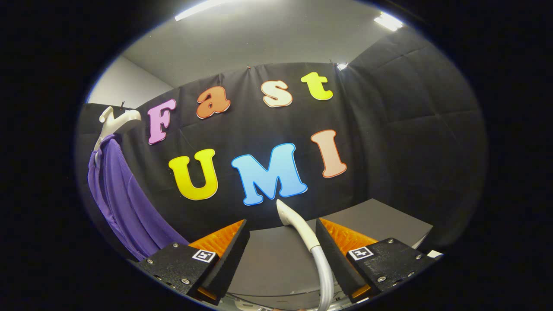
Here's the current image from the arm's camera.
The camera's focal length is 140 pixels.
The straight-line distance between the grey table at (268, 263) and the raised dark grey block at (384, 218) is 0.340 metres.
The picture puts the grey table at (268, 263) at a depth of 0.242 metres.
Seen from the camera, of the spot at (340, 144) and the raised dark grey block at (384, 218) the further one is the spot at (340, 144).
In this image, the depth of the spot at (189, 238) is roughly 0.603 metres.
The camera sees the spot at (264, 122) at a depth of 0.746 metres.
The camera sees the spot at (318, 68) at a depth of 0.796 metres.
The scene depth at the spot at (231, 161) is 0.712 metres.
